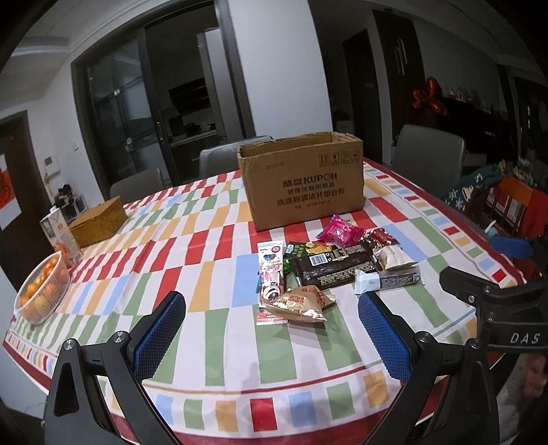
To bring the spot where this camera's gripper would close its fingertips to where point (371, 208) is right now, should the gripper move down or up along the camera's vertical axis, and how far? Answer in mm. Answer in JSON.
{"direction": "up", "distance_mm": 89}

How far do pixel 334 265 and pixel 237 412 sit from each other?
0.225m

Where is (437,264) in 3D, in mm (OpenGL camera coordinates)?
(260, -50, -254)

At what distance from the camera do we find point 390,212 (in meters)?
0.398

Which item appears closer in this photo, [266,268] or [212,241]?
[266,268]

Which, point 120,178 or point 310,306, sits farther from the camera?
point 120,178

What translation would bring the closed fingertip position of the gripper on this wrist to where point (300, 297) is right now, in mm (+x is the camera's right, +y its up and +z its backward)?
(31, -34, -85)

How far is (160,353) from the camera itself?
0.235 ft

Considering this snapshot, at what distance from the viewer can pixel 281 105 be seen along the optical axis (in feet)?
4.403

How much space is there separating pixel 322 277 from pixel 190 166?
11.998ft

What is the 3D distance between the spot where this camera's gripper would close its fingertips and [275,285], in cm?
14.6

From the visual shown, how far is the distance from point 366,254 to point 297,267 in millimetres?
106

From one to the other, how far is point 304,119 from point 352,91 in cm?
238.7

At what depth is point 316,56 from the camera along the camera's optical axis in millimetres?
1125

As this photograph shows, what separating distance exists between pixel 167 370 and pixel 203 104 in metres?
3.830

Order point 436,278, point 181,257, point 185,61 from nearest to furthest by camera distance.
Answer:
point 436,278 → point 181,257 → point 185,61

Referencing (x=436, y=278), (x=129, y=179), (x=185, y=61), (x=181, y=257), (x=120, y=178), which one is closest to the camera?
(x=436, y=278)

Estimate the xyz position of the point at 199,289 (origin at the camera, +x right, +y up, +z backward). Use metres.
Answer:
(-0.115, -0.089, -0.315)

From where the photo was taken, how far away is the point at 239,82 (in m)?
1.217

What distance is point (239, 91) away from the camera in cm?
125.3

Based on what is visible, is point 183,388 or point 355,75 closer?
point 183,388

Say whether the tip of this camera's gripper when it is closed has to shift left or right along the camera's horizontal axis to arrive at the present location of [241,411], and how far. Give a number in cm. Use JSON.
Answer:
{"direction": "left", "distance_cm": 2.9}

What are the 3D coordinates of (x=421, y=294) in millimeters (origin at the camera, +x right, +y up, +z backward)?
(200, -83, -222)

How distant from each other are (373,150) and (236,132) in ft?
7.555

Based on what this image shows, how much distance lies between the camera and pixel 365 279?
10.01 inches

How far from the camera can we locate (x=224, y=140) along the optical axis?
66.92 inches

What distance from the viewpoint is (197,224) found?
19.70 inches
